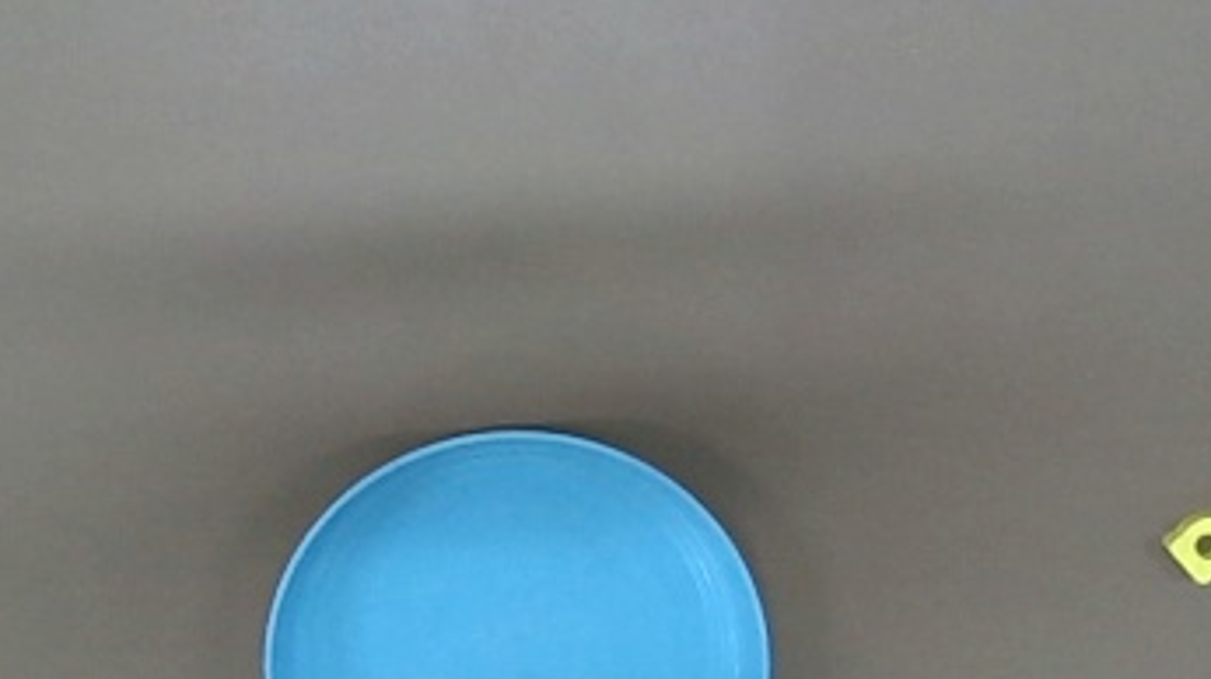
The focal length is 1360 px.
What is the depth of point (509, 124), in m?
0.53
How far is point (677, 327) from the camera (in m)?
0.54
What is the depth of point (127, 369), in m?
0.54
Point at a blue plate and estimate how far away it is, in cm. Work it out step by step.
Pixel: (516, 645)
Endpoints: (267, 666), (768, 666)
Size in pixels = 768 - 267 = 501 px
Real size ~ 19.7 cm
Depth = focal length * real size / size in pixels = 1360 * 19.7 / 501 = 53.5 cm
